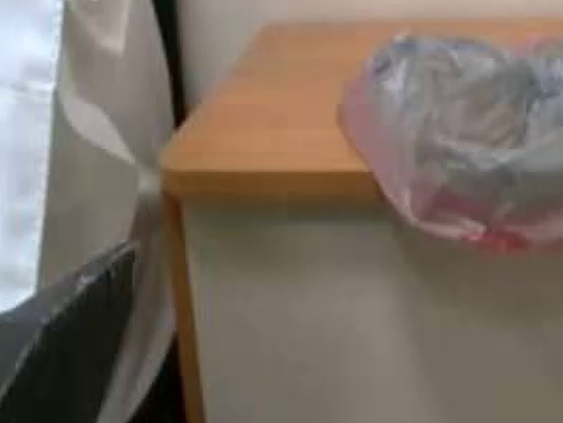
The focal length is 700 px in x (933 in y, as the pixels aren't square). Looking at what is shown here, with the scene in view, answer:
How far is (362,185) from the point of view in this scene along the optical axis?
37.5cm

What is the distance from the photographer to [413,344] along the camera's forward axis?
410 millimetres

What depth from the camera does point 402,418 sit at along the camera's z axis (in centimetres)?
42.7

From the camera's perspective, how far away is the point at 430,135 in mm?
352

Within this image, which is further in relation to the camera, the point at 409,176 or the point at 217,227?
the point at 217,227

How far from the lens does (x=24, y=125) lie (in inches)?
6.05

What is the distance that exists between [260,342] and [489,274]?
0.14 metres

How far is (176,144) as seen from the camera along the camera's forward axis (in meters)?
0.44

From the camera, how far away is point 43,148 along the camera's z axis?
0.15m

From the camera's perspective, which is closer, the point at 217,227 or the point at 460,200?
the point at 460,200

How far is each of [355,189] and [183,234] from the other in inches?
4.29

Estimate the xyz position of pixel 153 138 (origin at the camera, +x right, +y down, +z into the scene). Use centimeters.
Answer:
(-10.2, -4.4, 58.3)

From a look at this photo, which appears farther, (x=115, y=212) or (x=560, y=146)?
(x=560, y=146)

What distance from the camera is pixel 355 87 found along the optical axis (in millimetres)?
444

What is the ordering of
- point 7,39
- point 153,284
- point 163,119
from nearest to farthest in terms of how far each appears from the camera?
point 7,39, point 153,284, point 163,119

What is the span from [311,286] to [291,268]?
1.4 centimetres

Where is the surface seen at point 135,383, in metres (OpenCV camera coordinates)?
(-0.099, 0.090, 0.489)

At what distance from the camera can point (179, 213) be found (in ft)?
1.37

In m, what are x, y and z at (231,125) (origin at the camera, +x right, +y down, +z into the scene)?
(-0.030, -0.041, 0.454)

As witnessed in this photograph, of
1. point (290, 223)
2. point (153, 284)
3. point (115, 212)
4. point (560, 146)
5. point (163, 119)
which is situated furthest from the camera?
point (163, 119)

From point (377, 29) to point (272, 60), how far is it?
0.393 ft

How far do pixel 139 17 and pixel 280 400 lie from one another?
0.842 feet
